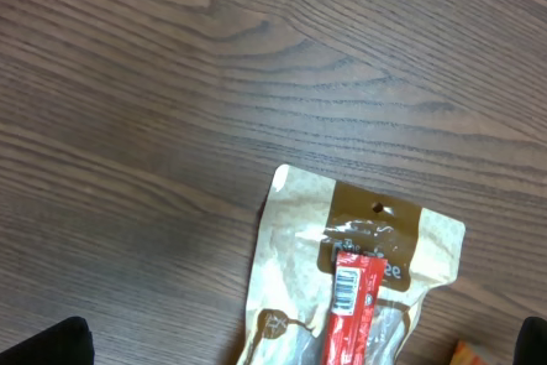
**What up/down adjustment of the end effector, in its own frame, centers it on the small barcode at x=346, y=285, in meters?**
Shift 0.095 meters down.

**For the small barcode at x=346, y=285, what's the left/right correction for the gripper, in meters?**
About 0.033 meters right.

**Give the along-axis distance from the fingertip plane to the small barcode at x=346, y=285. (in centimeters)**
14.1 centimeters or so.

